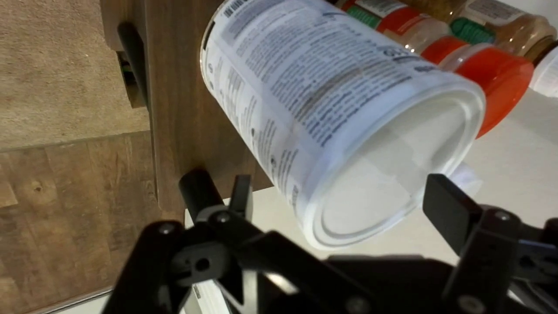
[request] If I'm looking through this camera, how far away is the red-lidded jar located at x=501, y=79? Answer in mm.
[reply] 160mm.
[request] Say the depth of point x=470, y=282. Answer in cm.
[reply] 7.7cm.
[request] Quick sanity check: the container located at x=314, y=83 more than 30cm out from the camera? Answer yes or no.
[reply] No.
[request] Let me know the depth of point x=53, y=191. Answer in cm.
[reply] 154.8cm.
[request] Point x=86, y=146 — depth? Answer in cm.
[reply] 147.9cm.
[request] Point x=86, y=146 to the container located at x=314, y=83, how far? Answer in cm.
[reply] 162.5cm.
